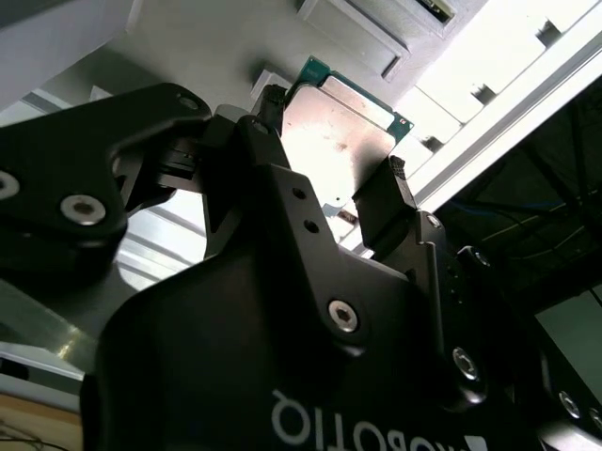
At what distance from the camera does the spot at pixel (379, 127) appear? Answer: 14.4 centimetres from the camera.
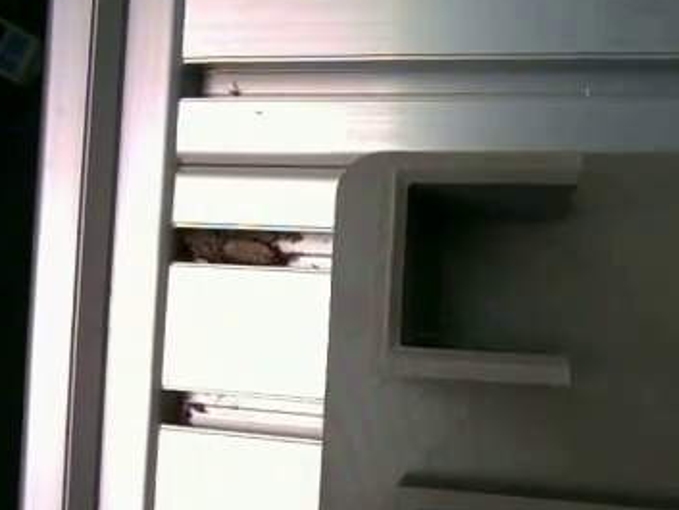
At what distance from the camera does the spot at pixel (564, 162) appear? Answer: 12.8 centimetres from the camera.
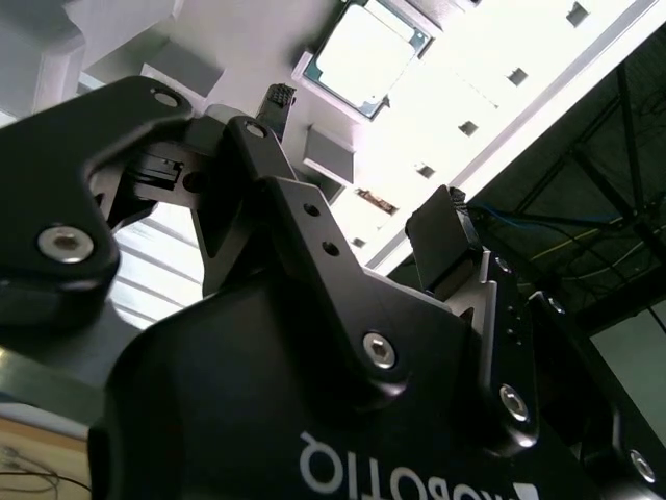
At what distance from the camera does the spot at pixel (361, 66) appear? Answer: 22.3 centimetres from the camera.
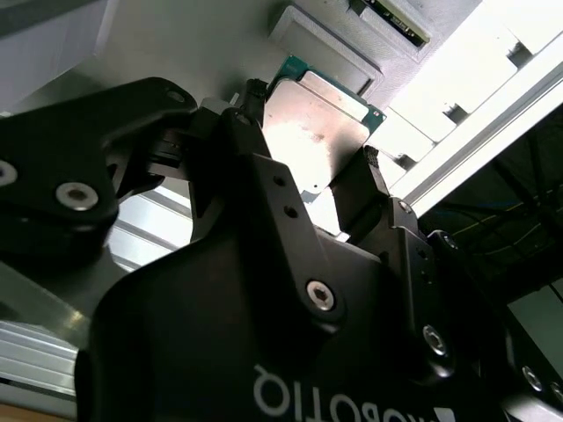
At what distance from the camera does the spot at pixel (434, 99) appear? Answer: 19.7 centimetres from the camera.
